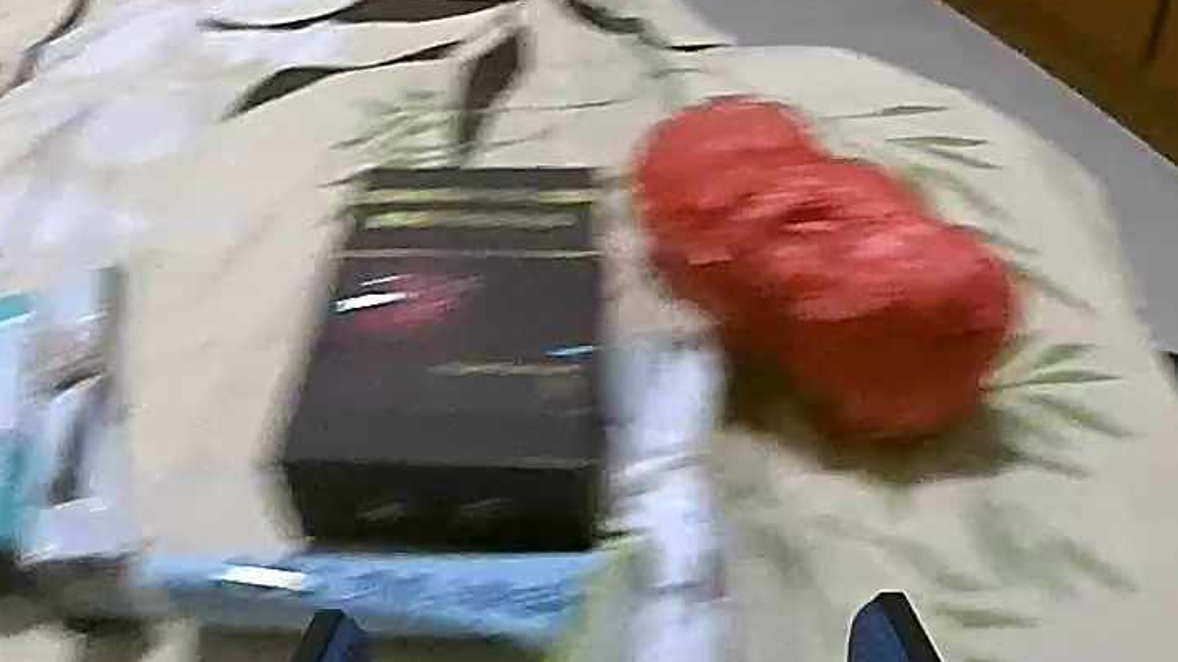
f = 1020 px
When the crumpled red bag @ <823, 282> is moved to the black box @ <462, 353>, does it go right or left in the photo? left
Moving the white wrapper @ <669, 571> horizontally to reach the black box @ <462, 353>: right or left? left
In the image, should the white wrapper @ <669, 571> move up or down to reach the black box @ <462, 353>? up
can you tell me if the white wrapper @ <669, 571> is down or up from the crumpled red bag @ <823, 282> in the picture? down
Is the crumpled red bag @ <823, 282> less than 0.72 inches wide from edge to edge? no
